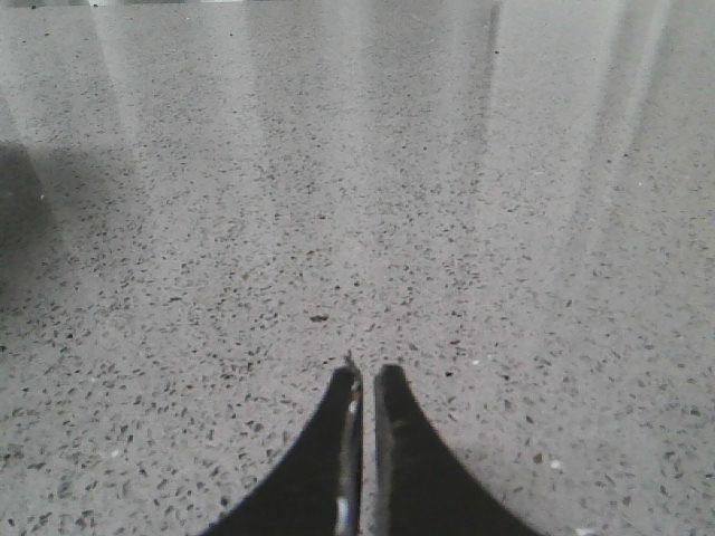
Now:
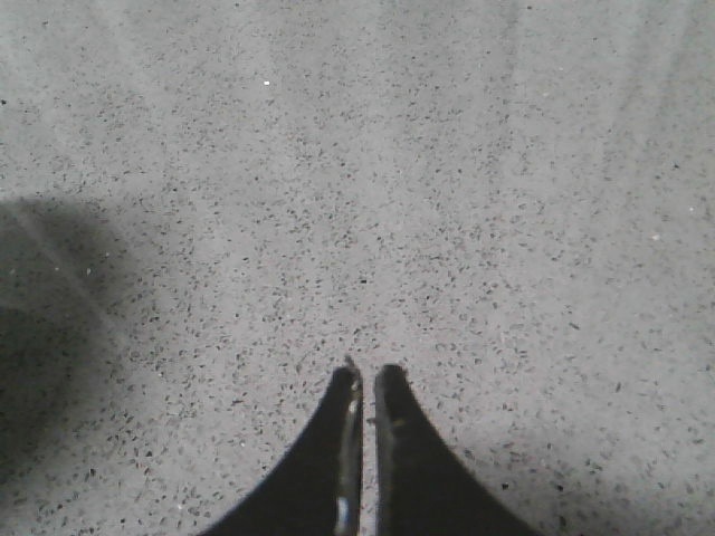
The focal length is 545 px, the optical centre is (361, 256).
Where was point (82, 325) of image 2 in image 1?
[24, 235]
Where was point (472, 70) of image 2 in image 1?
[442, 87]
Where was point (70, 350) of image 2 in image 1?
[7, 252]
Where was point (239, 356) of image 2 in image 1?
[185, 265]
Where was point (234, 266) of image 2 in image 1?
[193, 202]
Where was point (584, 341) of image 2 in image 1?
[536, 268]
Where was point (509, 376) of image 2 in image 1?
[460, 291]
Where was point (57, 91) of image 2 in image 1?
[46, 76]
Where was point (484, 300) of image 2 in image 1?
[440, 236]
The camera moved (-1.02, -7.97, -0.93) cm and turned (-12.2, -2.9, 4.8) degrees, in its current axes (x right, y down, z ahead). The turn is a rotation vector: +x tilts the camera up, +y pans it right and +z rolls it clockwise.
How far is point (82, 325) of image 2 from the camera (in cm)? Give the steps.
In image 1: (24, 235)
Lens distortion: small
Corrected for the turn = (24, 235) rotated by (12.2, 2.9, -4.8) degrees = (48, 146)
Shift in y = 146 - 325 = -179 px
Pixels from centre = 146 - 256 = -110 px
Depth = (focal length * move down - pixels from centre * move ahead) / shift = (545 * (-7.97) - (-110) * (-0.93)) / (-179) = (-4343.65 - 102.3) / (-179) = -4445.95 / (-179) = 24.8 cm
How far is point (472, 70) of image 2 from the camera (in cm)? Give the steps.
In image 1: (442, 87)
Lens distortion: small
Corrected for the turn = (442, 87) rotated by (12.2, 2.9, -4.8) degrees = (459, -62)
Shift in y = -62 - 70 = -132 px
Pixels from centre = -62 - 256 = -318 px
Depth = (focal length * move down - pixels from centre * move ahead) / shift = (545 * (-7.97) - (-318) * (-0.93)) / (-132) = (-4343.65 - 295.74) / (-132) = -4639.39 / (-132) = 35.1 cm
